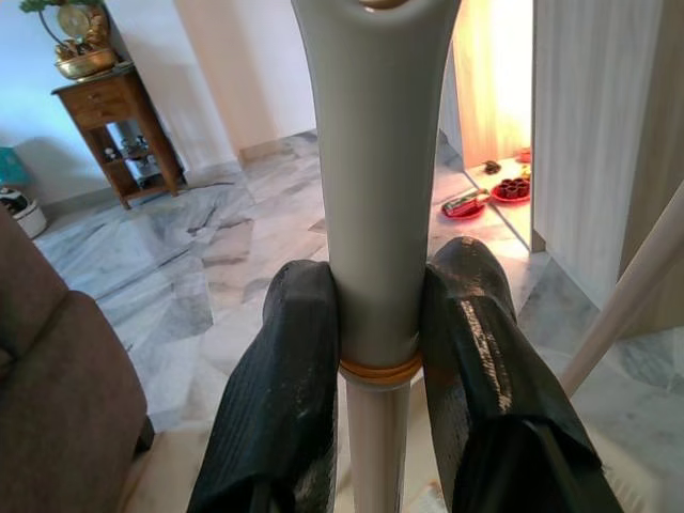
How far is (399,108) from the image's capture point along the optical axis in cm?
6.7

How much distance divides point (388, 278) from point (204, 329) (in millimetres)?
1355

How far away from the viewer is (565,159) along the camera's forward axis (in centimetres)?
96.3

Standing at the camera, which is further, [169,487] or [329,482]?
[169,487]

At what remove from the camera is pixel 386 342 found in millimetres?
91

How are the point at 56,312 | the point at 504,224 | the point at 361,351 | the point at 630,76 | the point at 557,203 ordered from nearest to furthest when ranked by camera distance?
the point at 361,351 → the point at 630,76 → the point at 56,312 → the point at 557,203 → the point at 504,224

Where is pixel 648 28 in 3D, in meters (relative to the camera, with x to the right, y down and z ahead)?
(0.441, -0.335, 0.637)

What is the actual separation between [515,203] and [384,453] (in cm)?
146.9

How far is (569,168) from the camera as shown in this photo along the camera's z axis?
0.961 m

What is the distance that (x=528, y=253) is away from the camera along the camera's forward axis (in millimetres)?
1269

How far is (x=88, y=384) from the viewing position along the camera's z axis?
83.0 centimetres

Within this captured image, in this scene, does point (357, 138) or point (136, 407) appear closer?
point (357, 138)

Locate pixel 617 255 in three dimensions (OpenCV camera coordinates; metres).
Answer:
(0.533, -0.002, 0.856)

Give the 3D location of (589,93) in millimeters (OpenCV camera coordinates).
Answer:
(461, -311, 823)

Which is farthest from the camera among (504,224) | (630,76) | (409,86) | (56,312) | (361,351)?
(504,224)

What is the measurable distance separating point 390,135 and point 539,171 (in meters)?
1.161

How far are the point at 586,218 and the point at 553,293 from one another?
25.6 cm

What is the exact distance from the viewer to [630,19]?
26.45 inches

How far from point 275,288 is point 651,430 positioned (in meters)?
0.964

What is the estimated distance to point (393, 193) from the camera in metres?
0.080

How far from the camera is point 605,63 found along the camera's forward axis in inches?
29.81

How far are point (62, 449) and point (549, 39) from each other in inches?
48.84

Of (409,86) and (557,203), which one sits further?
(557,203)
